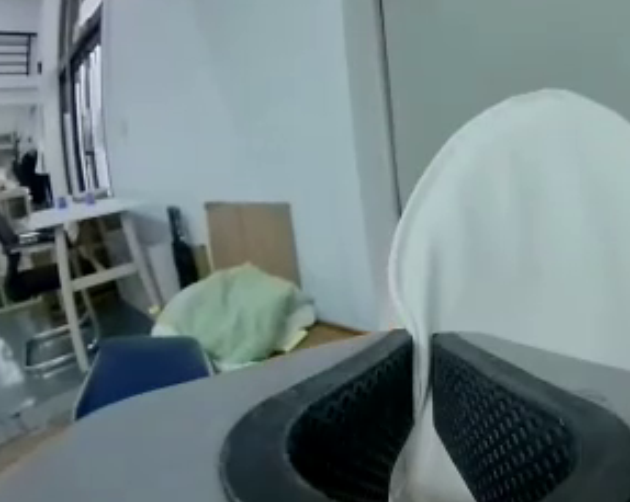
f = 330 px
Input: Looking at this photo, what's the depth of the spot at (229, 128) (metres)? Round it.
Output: Approximately 1.40 m
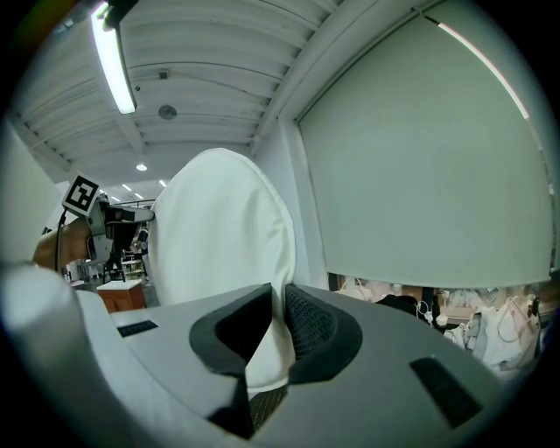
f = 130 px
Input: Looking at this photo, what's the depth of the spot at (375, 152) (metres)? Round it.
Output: Approximately 0.72 m
